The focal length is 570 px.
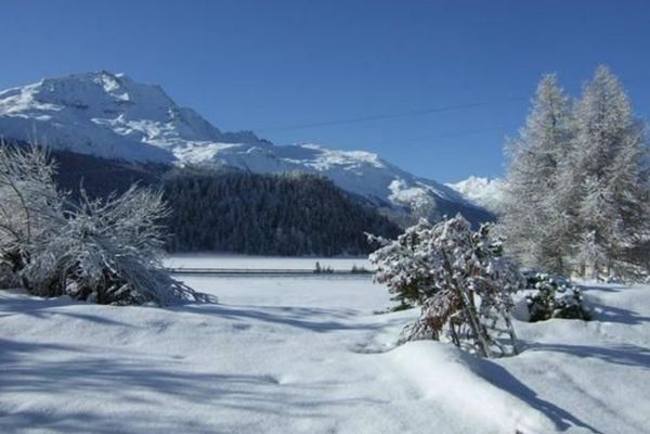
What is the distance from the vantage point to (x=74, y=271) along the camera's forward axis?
389 inches

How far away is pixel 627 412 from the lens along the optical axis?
489 cm

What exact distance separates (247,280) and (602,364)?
66.9ft

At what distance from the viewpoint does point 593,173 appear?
792 inches

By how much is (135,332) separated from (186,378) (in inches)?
73.6

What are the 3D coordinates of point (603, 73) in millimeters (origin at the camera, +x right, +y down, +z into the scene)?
(9902, -5095, 20344)

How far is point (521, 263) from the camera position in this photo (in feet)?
72.3

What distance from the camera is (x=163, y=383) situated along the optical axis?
457 cm

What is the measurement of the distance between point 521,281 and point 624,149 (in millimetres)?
14857

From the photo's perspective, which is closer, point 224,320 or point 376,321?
point 224,320

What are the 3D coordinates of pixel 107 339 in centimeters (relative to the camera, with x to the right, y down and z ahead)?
(-233, 131, 614)

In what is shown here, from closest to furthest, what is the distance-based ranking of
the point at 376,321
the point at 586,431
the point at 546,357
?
1. the point at 586,431
2. the point at 546,357
3. the point at 376,321

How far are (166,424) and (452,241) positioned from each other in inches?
162

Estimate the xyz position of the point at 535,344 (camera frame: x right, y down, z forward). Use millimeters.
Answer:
(2611, 1577, 7102)

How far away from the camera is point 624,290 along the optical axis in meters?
11.1

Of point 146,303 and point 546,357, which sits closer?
point 546,357

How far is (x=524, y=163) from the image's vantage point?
2222 centimetres

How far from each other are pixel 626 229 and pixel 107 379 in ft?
63.4

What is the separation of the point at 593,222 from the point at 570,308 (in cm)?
1223

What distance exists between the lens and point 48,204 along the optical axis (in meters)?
10.7

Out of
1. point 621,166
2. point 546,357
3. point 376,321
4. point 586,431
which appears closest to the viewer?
point 586,431

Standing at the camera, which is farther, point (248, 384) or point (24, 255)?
point (24, 255)

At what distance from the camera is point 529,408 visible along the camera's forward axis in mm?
4090
